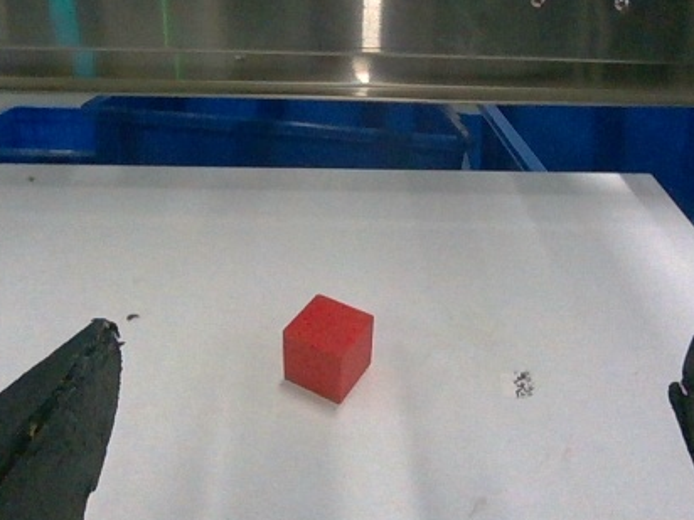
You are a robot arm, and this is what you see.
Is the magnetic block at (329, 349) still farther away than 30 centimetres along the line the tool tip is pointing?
Nope.
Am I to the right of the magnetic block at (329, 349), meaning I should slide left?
Yep.
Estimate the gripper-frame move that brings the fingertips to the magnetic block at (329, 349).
Left: 1.7 centimetres, down: 16.0 centimetres, forward: 17.2 centimetres.
